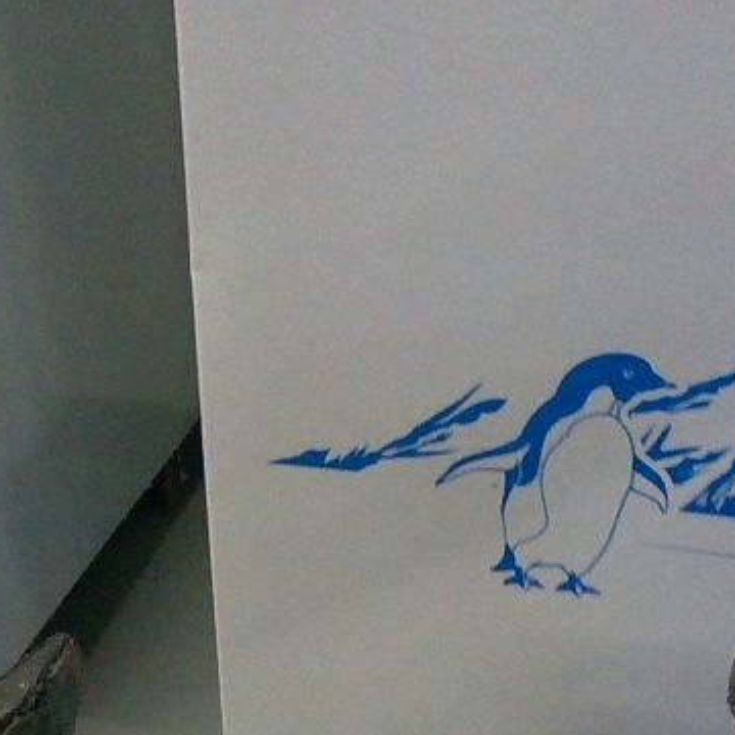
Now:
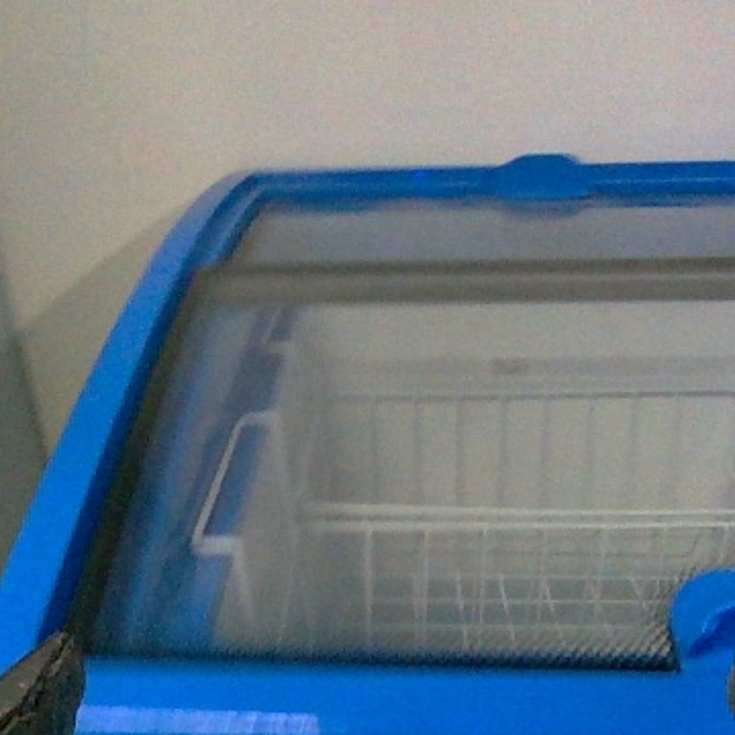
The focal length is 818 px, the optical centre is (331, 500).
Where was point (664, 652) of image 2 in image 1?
moved
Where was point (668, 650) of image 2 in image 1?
moved
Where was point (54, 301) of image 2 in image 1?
hidden
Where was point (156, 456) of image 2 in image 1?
hidden
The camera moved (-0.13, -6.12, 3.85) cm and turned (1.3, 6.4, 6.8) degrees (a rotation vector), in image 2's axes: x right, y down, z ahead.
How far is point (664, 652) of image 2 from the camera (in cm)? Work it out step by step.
In image 1: it moved, so can't triangulate
Depth ≈ 24.7 cm
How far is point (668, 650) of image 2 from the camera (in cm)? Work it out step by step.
In image 1: it moved, so can't triangulate
Depth ≈ 24.7 cm
